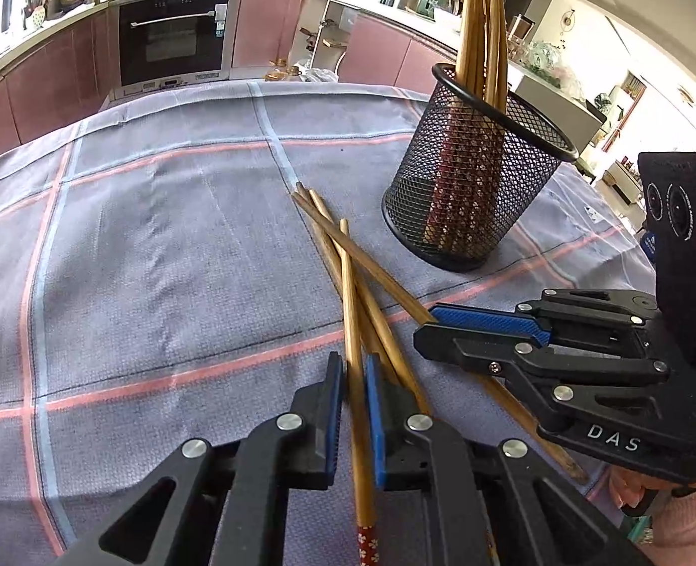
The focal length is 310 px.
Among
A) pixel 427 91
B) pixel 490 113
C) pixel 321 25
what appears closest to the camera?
pixel 490 113

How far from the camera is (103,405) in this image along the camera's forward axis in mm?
83

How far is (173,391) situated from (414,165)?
0.15 meters

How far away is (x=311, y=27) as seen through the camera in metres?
1.28

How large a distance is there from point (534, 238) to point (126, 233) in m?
0.27

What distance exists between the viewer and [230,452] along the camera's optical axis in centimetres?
6.7

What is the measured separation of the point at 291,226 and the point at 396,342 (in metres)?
0.08

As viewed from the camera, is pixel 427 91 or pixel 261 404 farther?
pixel 427 91

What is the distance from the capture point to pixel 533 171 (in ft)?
0.38

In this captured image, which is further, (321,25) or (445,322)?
(321,25)

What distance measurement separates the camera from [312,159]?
0.19 m

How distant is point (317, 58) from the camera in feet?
4.22

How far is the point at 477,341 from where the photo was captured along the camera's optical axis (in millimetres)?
110

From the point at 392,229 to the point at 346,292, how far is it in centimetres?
5.6

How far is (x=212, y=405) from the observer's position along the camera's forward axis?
99 millimetres

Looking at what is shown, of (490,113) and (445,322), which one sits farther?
(445,322)

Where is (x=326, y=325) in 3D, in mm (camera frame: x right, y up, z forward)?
(-9, -18, 130)

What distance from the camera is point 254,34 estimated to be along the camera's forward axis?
149.4cm

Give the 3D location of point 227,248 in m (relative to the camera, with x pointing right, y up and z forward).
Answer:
(-0.057, 0.016, 0.138)

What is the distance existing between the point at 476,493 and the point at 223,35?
229.9 centimetres

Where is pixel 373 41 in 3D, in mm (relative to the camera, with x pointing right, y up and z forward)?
(85, 857, 847)

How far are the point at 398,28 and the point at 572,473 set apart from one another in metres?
1.09

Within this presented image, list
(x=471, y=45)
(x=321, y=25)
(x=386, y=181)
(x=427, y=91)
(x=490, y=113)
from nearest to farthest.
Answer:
1. (x=490, y=113)
2. (x=471, y=45)
3. (x=386, y=181)
4. (x=427, y=91)
5. (x=321, y=25)
